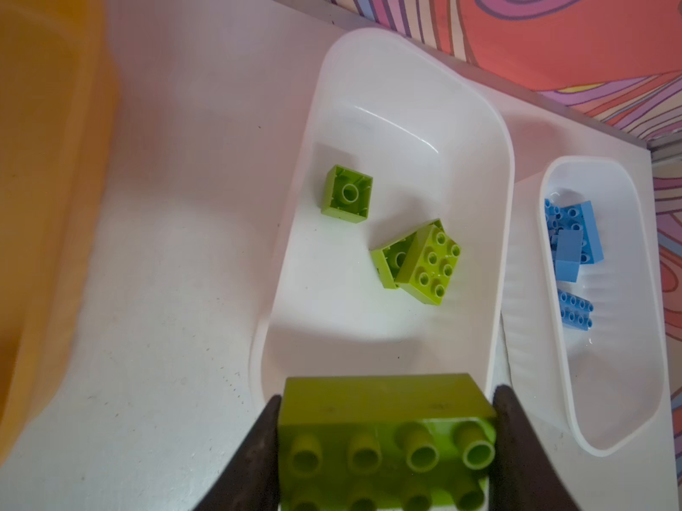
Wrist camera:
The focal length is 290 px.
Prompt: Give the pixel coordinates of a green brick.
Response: (379, 425)

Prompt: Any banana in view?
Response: no

